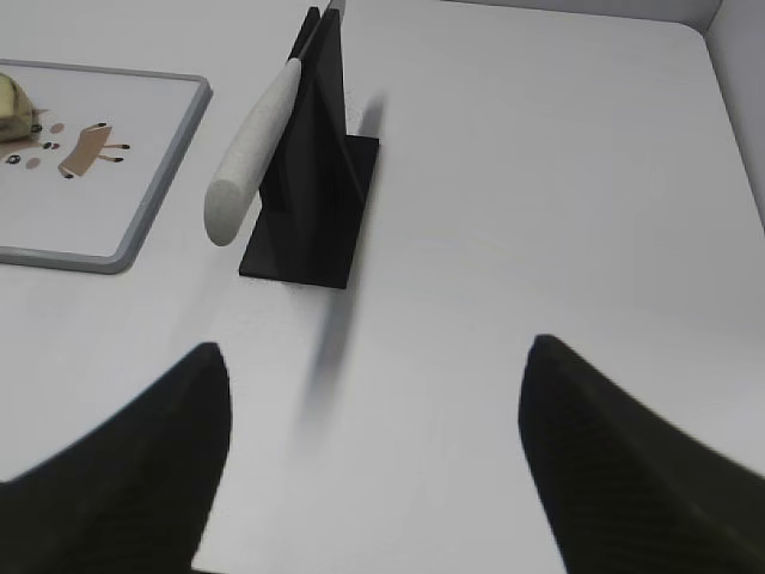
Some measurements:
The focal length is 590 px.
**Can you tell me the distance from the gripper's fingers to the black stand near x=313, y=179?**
The black stand near x=313, y=179 is 29.3 cm away.

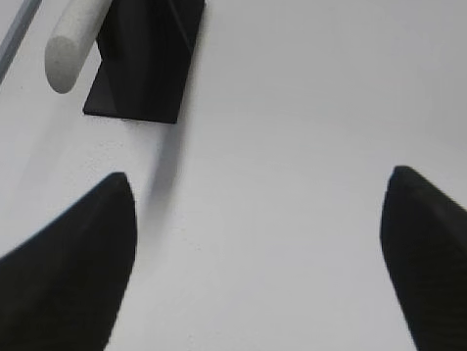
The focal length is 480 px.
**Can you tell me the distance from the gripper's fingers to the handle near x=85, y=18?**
The handle near x=85, y=18 is 19.7 cm away.

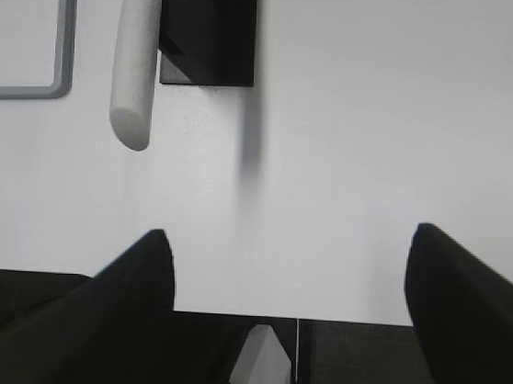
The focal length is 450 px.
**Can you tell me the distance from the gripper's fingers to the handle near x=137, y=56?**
The handle near x=137, y=56 is 15.8 cm away.

